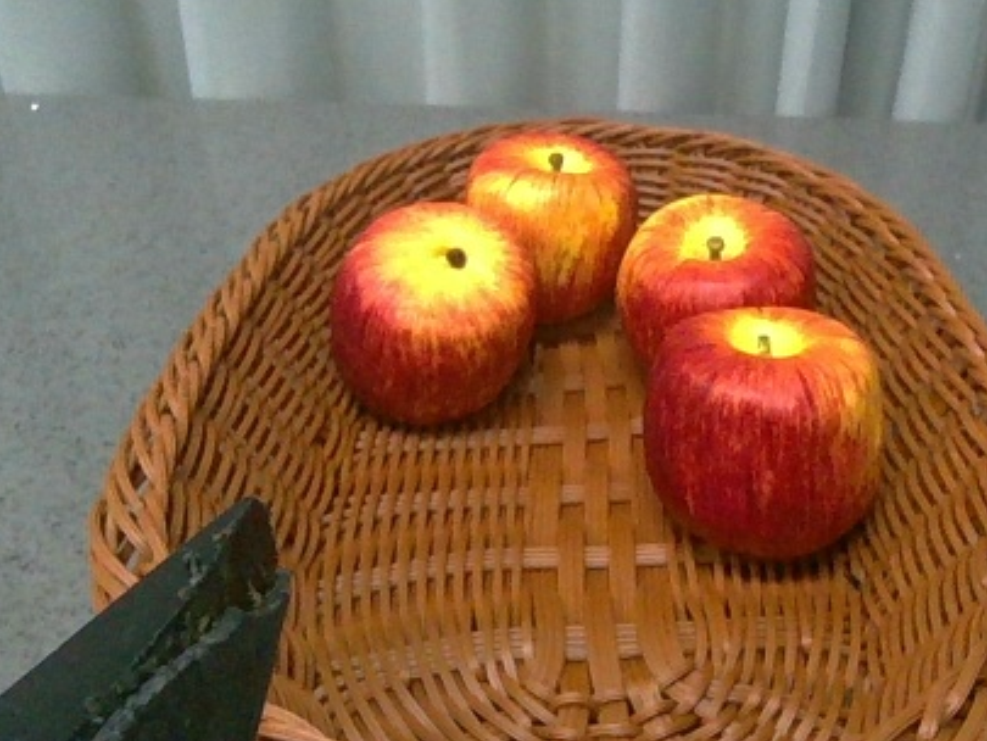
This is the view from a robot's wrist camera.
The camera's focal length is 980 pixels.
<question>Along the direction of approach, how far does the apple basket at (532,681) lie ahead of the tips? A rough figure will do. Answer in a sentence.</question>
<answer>The axial distance from the jaws to the apple basket at (532,681) is 9cm.</answer>
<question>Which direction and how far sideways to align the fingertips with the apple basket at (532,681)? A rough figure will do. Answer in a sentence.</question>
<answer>Centering the tool tip on the apple basket at (532,681) calls for a sideways translation of 2cm left.</answer>
